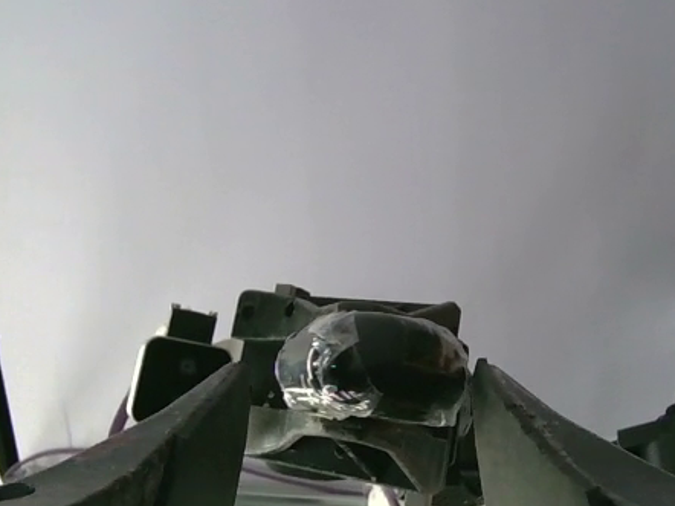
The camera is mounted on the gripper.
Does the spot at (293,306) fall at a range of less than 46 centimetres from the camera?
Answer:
Yes
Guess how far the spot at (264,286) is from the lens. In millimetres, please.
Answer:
About 767 millimetres
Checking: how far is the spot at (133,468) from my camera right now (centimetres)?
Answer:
About 8.1 centimetres
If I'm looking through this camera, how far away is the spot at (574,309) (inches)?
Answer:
About 27.7 inches
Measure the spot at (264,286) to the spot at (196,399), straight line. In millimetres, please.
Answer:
About 656 millimetres
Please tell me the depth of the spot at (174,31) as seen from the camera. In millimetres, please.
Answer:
About 708 millimetres
